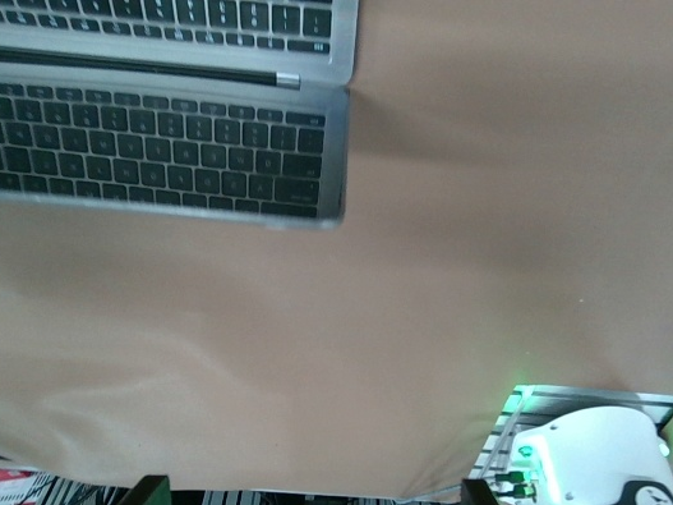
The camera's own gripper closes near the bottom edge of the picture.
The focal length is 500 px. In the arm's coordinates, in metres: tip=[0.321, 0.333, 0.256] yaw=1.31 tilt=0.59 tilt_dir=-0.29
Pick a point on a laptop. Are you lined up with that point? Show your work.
Laptop: pixel (174, 108)
Where the gripper would land: (338, 173)
Gap right in the image ≈ -0.110 m
Gap up in the image ≈ 0.041 m
Image right, in the arm's axes = (cos(yaw), sin(yaw)) = (cos(1.31), sin(1.31)) = (0.258, 0.966)
Image up, in the arm's axes = (-sin(yaw), cos(yaw)) = (-0.966, 0.258)
Move = gap right · image right + gap up · image up = -0.110 · (0.258, 0.966) + 0.041 · (-0.966, 0.258) = (-0.068, -0.096) m
Target = tip + move = (0.321, 0.333) + (-0.068, -0.096) = (0.253, 0.237) m
Distance to move = √((-0.068)² + (-0.096)²) = 0.118 m
Lined up (within 0.02 m)? 0.118 ≥ 0.02, so no
